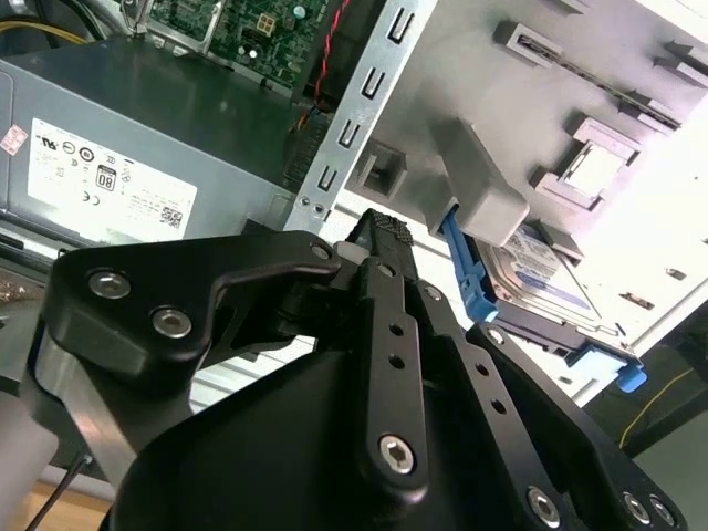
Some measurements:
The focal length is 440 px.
### Compared to pixel <623, 103>, how much farther from the lens is pixel <660, 466> in millimetres? A rough figure will do. Tell me briefly.
1378 millimetres more distance.

### which is deeper pixel <292, 257> or pixel <215, 85>
Answer in a sentence.
Pixel <215, 85> is the more distant one.

### between pixel <540, 68> and pixel <623, 219> which is further from camera
Tell me briefly.
Farther: pixel <623, 219>

### Taking depth into account, what's the distance between pixel <292, 257> and pixel <623, 103> in millimetres? A rough figure will do. Tell me briefly.
About 327 millimetres, straight-line.

### Using depth, how far is pixel <510, 279> from pixel <623, 219> in millimetres? A rough figure will do. Answer in a sentence.
That's roughly 192 millimetres.

### I'd like the distance from the camera to pixel <510, 279>. (Unit: millimetres) A rough figure will do. Tell me briefly.
Estimated at 266 millimetres.

